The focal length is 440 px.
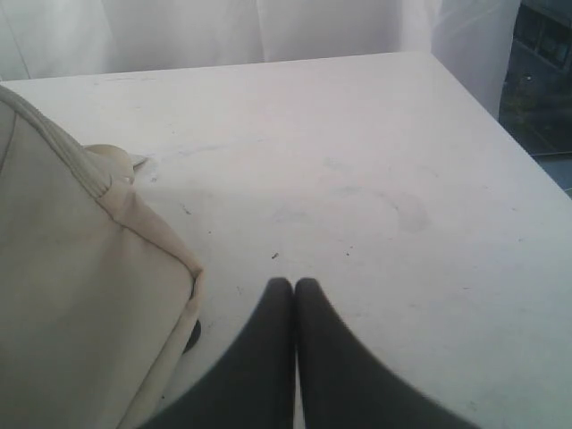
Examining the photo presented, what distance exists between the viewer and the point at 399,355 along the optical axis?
0.290 metres

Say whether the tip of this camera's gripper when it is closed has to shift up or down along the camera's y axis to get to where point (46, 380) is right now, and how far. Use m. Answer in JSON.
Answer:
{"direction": "down", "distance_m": 0.063}

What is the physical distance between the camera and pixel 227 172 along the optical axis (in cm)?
46.8

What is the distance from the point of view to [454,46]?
0.728 meters

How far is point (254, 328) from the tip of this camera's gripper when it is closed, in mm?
31

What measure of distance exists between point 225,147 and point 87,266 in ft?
0.862

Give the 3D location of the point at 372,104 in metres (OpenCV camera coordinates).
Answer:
(0.114, -0.121, 0.576)

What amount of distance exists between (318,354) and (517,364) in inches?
10.16

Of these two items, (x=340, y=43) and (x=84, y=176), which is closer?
(x=84, y=176)

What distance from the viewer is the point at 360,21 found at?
2.361ft

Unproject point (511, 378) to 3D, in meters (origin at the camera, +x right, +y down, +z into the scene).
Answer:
(0.140, 0.112, 0.274)

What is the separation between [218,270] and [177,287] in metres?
0.045

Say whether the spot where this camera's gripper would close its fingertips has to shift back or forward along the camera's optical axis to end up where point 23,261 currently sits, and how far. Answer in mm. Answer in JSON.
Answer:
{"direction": "forward", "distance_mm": 116}

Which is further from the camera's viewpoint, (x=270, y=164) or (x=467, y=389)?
(x=270, y=164)

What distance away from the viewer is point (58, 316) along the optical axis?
0.247 m

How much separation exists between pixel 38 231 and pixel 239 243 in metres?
0.166

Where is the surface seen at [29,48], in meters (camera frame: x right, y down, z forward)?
(-0.451, -0.262, 0.786)

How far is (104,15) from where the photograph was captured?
0.742m

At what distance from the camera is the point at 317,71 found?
0.668 m

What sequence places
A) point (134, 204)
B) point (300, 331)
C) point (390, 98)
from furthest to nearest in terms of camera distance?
point (390, 98) → point (134, 204) → point (300, 331)

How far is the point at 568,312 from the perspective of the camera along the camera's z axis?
31.0 centimetres

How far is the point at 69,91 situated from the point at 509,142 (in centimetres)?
59.4

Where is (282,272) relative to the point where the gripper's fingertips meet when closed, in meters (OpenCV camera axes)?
(-0.003, 0.027, 0.232)

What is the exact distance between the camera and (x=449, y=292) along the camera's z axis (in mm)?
328

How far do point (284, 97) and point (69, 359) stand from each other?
44.0 centimetres

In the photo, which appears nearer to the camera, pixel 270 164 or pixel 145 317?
pixel 145 317

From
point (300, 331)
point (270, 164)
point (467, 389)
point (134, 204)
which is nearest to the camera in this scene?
point (300, 331)
